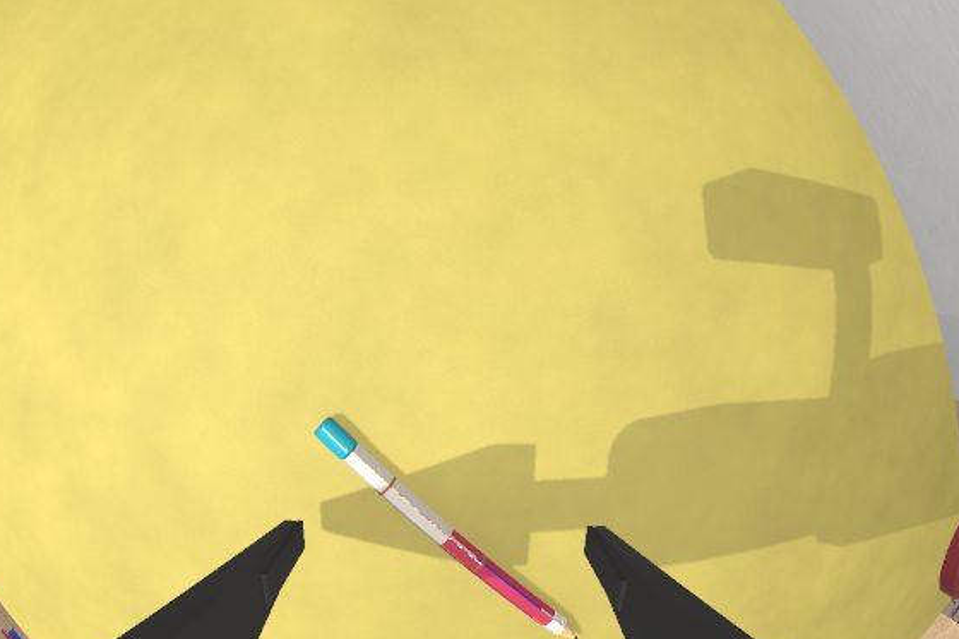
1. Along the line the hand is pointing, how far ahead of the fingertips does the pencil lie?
0.8 cm.
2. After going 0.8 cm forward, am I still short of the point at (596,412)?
Yes.
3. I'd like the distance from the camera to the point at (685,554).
17.5 cm.
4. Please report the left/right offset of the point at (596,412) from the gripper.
Right: 5.5 cm.
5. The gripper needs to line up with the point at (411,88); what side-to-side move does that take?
Left: 1.2 cm.
